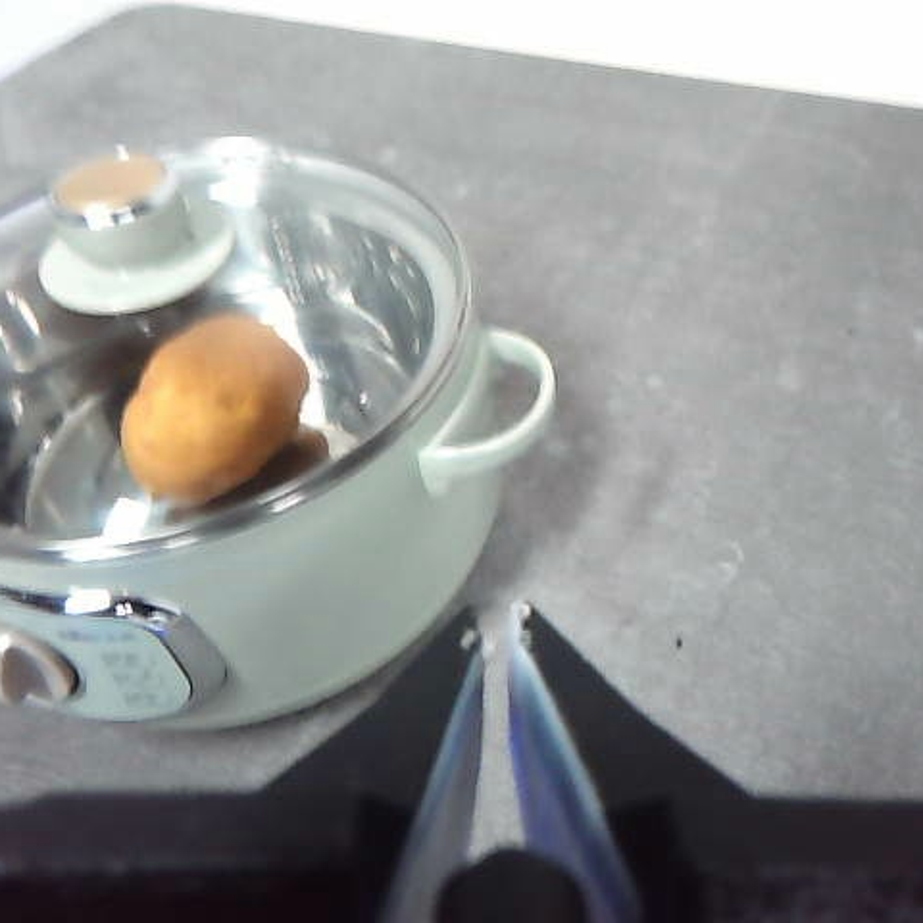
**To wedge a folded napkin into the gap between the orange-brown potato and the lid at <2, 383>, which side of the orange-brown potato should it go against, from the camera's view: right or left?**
Left.

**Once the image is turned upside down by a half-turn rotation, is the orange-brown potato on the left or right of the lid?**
Left.

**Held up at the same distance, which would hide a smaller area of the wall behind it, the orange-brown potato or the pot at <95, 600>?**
The orange-brown potato.

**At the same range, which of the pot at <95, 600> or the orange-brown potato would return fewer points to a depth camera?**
The orange-brown potato.

